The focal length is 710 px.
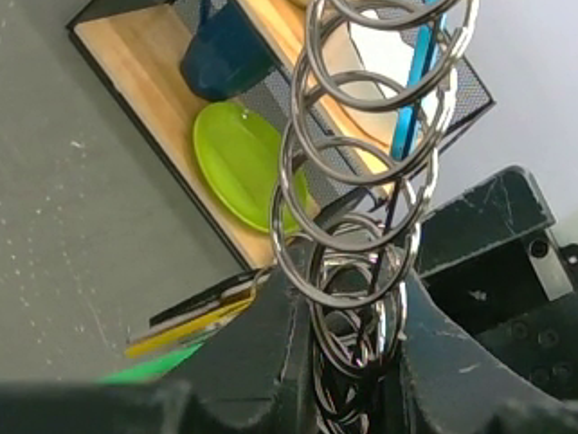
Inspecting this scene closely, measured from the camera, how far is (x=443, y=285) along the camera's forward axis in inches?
8.63

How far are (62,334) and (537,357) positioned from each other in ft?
1.258

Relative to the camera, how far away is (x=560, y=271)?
0.218 m

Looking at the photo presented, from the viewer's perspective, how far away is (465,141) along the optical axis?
2.802 feet

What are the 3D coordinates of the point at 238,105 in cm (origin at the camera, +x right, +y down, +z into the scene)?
(-5.2, -11.9, 74.5)

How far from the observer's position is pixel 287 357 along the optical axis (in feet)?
0.293

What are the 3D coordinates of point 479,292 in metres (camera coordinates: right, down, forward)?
(0.063, 0.025, 0.228)

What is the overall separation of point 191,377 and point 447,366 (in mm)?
30

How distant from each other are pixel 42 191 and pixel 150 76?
0.192 m

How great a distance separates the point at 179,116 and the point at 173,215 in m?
0.110

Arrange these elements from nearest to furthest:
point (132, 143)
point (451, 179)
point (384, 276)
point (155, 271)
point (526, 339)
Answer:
point (384, 276) < point (526, 339) < point (155, 271) < point (132, 143) < point (451, 179)

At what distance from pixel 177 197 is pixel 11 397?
24.91 inches

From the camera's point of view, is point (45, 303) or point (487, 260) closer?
point (487, 260)

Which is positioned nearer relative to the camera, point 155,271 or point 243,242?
point 155,271

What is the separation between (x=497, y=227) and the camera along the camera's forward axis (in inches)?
8.16

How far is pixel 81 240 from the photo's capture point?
56.1 cm

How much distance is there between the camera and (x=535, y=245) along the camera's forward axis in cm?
21.7

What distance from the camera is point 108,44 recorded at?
2.210ft

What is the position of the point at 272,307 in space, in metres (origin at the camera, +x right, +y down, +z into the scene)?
(-0.002, 0.013, 0.108)

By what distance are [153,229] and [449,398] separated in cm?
56.2

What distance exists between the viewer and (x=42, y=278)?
52.0 centimetres

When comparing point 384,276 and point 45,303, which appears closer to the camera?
point 384,276

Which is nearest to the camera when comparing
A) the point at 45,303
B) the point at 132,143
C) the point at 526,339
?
the point at 526,339
